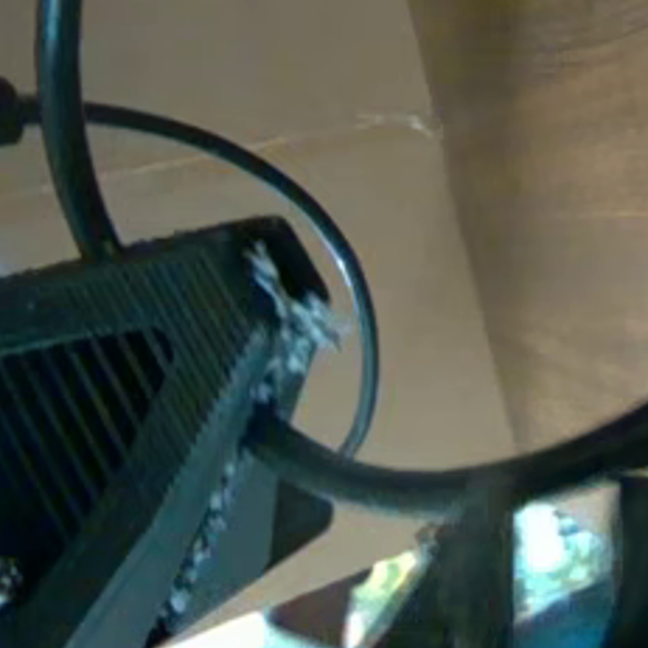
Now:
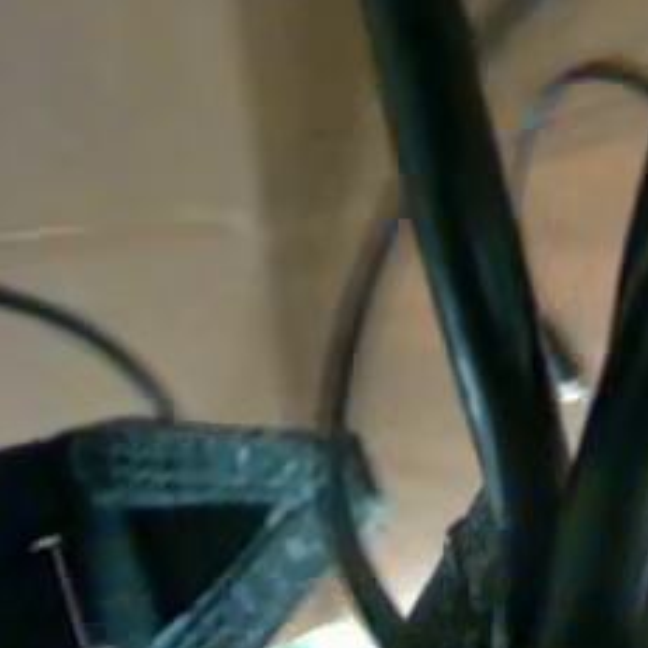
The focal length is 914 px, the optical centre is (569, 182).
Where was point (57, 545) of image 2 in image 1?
moved
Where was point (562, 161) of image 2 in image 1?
out of view
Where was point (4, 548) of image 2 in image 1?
moved
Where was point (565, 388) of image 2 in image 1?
out of view
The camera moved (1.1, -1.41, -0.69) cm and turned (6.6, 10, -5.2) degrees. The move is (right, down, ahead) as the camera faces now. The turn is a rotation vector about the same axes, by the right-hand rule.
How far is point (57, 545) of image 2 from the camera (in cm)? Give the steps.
Match in image 1: it moved, so can't triangulate
Estimated depth ≈ 19.3 cm
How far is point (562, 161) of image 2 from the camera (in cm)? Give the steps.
Match in image 1: out of view, so can't triangulate
Estimated depth ≈ 45.9 cm
